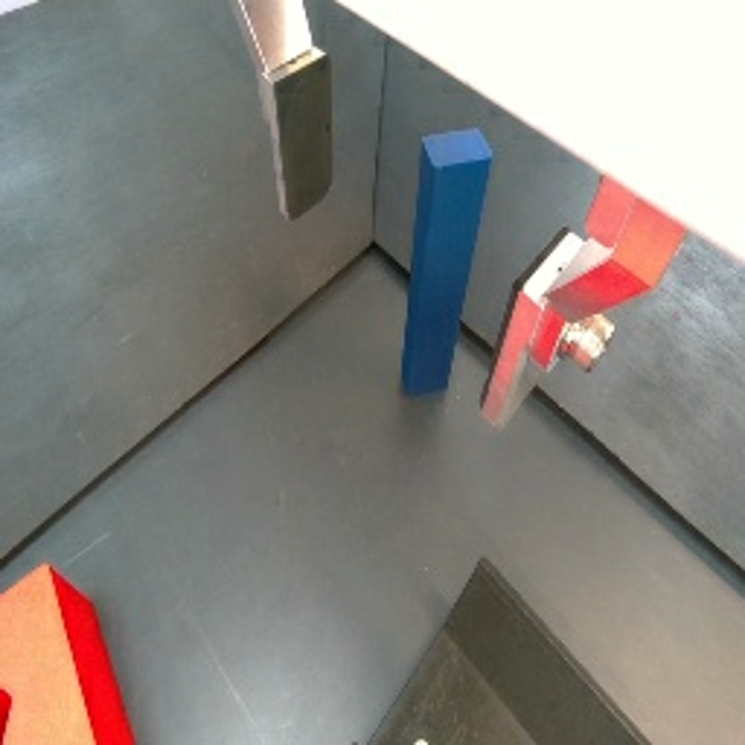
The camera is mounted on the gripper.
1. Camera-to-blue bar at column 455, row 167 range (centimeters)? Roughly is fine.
23 cm
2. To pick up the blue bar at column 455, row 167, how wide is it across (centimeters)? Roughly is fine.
3 cm
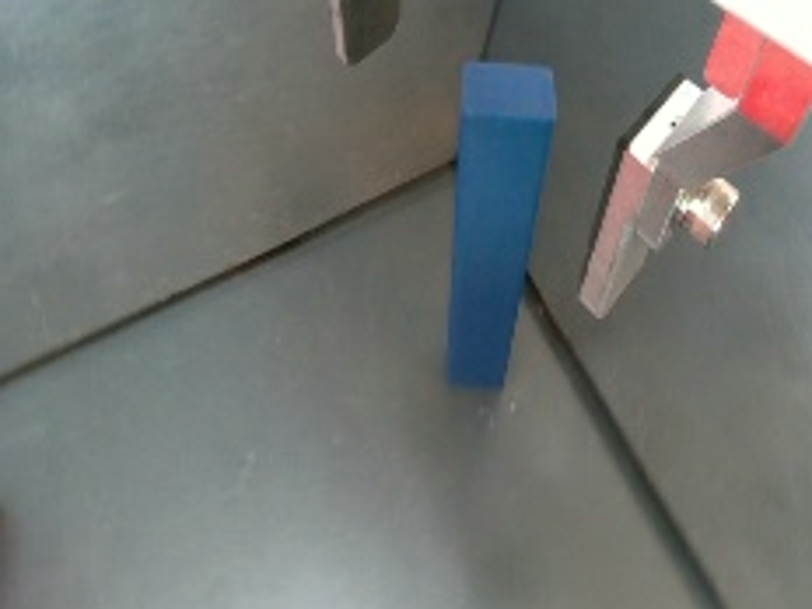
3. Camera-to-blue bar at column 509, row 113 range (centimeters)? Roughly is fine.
18 cm
